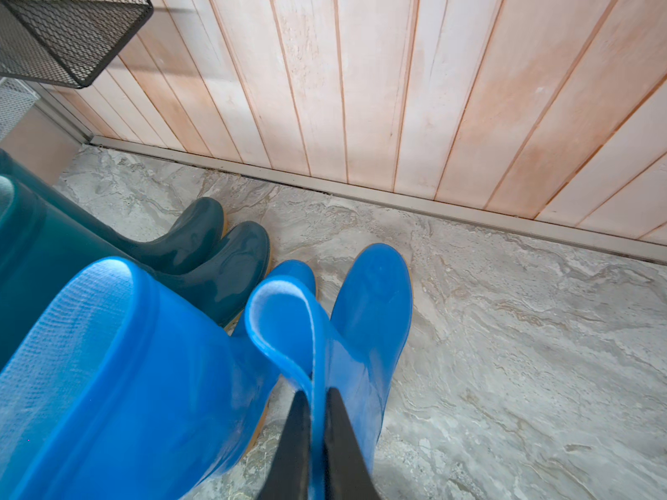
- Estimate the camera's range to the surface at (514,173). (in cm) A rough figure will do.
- The camera is separated from the surface at (514,173) by 36 centimetres.
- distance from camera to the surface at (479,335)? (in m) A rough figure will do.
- Measured from the camera, the surface at (479,335) is 0.35 metres away.
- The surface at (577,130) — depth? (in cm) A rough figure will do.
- The z-distance from the camera to the surface at (577,130) is 29 centimetres.
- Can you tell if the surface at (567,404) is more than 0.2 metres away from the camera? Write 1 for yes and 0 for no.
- 1
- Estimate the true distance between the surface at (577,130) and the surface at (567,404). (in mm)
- The real-world distance between the surface at (577,130) and the surface at (567,404) is approximately 267 millimetres.
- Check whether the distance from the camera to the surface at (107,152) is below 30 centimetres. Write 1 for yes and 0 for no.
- 0
